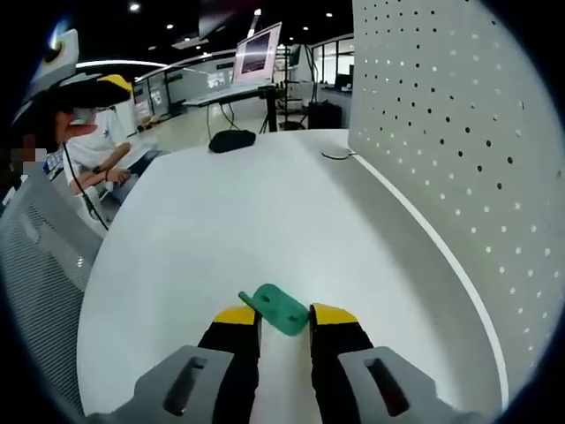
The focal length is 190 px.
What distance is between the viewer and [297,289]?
138 millimetres

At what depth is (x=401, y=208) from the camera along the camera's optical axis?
0.206 meters

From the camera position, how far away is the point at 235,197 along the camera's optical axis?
0.228 m

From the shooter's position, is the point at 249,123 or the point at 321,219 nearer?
the point at 321,219

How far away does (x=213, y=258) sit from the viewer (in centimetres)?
16.1

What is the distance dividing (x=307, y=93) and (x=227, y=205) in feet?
15.137

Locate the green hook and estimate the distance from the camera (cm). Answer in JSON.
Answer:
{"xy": [277, 307], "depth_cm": 11.4}

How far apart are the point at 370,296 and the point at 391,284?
24mm

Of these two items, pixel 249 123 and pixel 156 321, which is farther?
pixel 249 123

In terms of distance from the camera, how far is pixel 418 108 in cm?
14.0

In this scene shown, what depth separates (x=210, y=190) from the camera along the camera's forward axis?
24.4 centimetres

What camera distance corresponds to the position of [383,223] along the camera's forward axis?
0.616 feet

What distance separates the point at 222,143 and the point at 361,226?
29.9 cm

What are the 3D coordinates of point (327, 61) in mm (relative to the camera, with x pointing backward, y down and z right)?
(-3777, -4469, 1205)

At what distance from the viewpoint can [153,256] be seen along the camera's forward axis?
0.160 meters

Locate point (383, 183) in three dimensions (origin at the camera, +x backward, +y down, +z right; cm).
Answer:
(-24.7, -5.3, 14.6)

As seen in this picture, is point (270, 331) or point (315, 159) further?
point (315, 159)

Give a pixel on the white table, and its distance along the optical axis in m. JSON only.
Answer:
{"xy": [221, 221], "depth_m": 0.198}

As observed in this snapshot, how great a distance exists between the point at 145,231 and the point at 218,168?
16.0 cm
